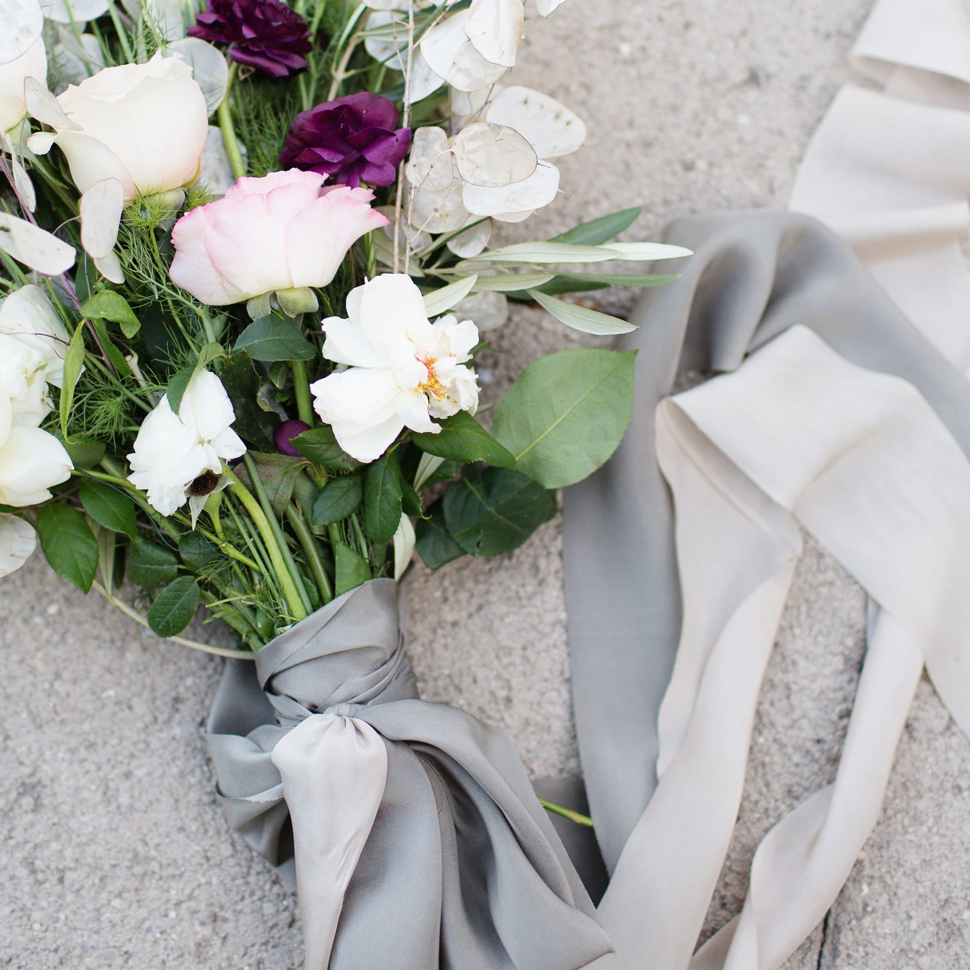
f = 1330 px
Please compare the pink rose at (x=269, y=237) and the gray silk ribbon at (x=397, y=864) and say which is nearer to the camera. the pink rose
I need the length of the pink rose at (x=269, y=237). Round it. Say it as you would aloud. seven centimetres
How far is the pink rose at (x=269, y=237) away from the gray silk ribbon at (x=397, y=864)? Round it. Say it as you would aloud. twenty-six centimetres
